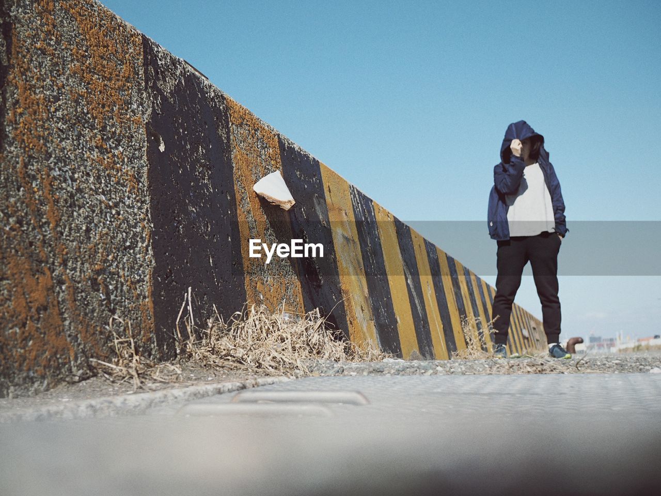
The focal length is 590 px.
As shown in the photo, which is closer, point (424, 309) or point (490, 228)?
point (490, 228)

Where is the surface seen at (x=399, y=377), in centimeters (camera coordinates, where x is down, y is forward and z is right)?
(46, 206, 24)

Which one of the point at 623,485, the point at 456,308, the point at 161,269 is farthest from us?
the point at 456,308

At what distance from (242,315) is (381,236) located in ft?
8.93

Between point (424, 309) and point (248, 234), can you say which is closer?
point (248, 234)

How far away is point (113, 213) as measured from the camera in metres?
1.97

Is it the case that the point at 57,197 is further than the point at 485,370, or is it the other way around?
the point at 485,370

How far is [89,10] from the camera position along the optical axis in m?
2.08

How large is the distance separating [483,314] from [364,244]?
5.35 m

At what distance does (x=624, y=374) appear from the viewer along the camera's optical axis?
2.16 metres

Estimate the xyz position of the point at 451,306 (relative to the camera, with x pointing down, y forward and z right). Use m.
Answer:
(0.71, 7.12, 1.47)

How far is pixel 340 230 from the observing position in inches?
169

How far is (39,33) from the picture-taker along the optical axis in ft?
5.96

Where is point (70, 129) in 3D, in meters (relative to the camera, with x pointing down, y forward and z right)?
(-0.38, 1.86, -0.83)

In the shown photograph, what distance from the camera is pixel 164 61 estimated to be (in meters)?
2.52

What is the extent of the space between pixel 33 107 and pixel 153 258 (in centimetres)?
64

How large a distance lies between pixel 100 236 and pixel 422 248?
4936mm

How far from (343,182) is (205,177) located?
2.06 meters

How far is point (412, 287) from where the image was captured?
568 centimetres

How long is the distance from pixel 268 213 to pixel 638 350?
8.85 meters

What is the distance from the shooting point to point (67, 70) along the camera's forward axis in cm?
191

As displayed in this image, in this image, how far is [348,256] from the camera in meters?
4.27

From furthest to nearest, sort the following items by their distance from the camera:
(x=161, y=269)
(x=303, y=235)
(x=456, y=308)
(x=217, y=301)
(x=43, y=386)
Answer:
(x=456, y=308), (x=303, y=235), (x=217, y=301), (x=161, y=269), (x=43, y=386)
